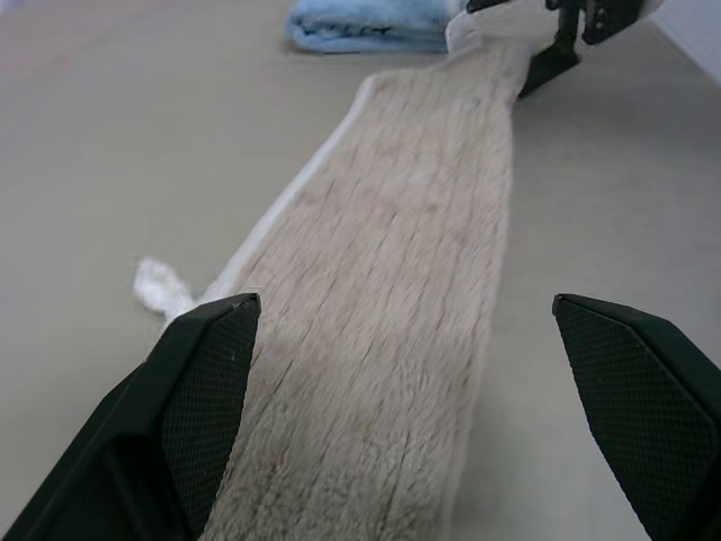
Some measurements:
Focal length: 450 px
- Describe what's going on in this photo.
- A long beige towel with a pale edge stretches across the view toward a second dark gripper at the top right. A folded blue cloth lies on the plain greyish surface behind it. Two dark gripper fingers are close to the camera at the lower left and right.
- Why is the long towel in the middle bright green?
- The long towel in the middle isn't green; it's beige.
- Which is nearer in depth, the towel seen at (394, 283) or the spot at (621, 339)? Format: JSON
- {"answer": "spot at (621, 339)"}
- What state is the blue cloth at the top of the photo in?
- Folded up
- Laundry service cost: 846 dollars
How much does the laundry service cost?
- The laundry service costs 846 dollars.
